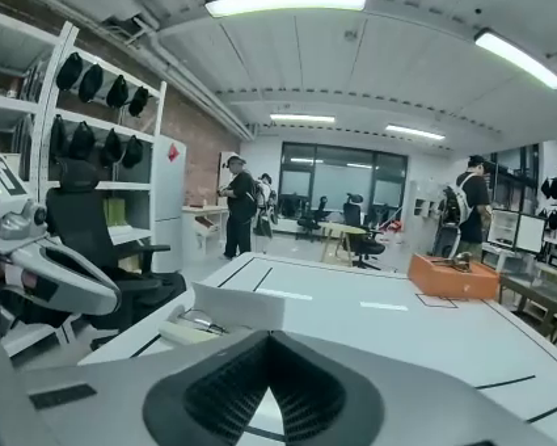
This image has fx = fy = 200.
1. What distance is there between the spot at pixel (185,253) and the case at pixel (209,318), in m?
2.640
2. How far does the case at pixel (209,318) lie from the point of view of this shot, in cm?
26.0
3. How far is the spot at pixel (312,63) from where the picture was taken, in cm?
235.1
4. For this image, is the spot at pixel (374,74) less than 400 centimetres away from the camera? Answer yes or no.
Yes.
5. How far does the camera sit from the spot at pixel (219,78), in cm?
283.0
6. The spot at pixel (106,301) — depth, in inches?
5.3
